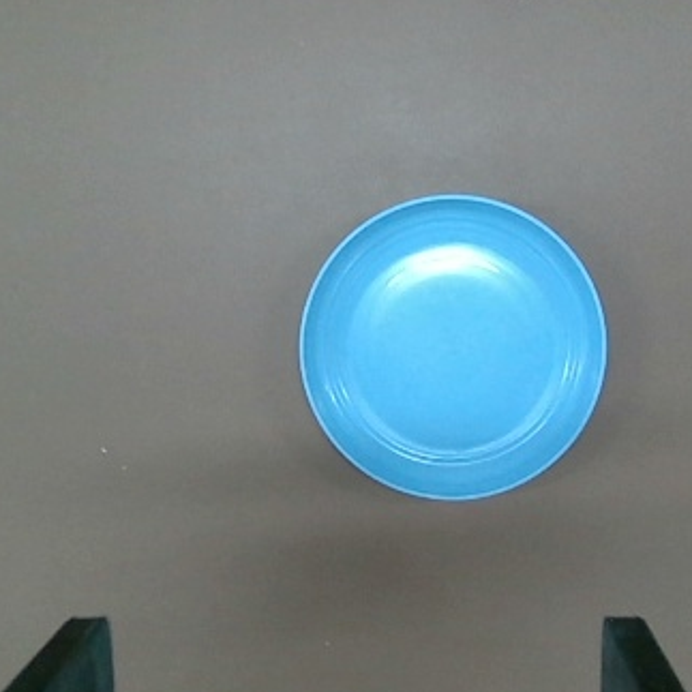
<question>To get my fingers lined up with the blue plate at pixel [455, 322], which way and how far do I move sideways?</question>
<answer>4 cm right.</answer>
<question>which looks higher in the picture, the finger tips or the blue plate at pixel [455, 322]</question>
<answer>The blue plate at pixel [455, 322] is higher in the picture.</answer>
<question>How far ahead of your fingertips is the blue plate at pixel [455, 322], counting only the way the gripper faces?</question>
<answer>39 cm or so.</answer>
